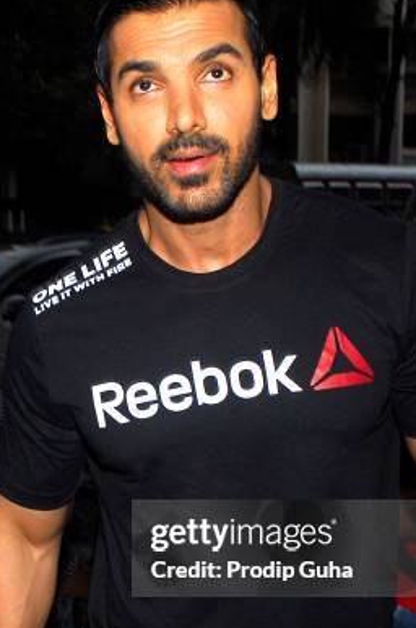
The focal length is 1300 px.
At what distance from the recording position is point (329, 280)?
2.36m

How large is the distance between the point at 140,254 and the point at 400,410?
572 mm

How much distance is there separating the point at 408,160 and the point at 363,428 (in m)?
45.7

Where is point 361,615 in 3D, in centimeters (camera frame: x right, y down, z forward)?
(28, 55, 237)

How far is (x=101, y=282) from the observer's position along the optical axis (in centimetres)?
247

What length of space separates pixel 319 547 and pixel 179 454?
34cm

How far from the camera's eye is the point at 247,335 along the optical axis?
7.66 feet

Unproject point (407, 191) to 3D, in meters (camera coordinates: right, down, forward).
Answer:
(3.41, -2.10, 22.51)

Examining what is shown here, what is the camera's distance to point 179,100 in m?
2.36

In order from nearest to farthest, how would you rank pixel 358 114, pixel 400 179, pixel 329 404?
pixel 329 404, pixel 400 179, pixel 358 114

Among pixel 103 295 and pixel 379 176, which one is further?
pixel 379 176

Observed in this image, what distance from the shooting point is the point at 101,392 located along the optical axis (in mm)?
2369

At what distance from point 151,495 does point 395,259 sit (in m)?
0.61

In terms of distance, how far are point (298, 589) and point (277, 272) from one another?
0.58 metres

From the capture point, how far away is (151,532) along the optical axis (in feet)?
7.88

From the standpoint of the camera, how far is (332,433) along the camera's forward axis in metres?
2.29

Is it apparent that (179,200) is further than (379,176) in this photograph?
No

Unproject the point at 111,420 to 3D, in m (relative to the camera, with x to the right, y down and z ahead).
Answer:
(-0.18, 0.19, 2.36)

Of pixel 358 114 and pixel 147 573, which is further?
pixel 358 114

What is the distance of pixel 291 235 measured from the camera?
8.04 ft

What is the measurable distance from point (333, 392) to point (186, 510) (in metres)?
0.35

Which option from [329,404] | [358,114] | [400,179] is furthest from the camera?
[358,114]

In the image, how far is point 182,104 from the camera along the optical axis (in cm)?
234
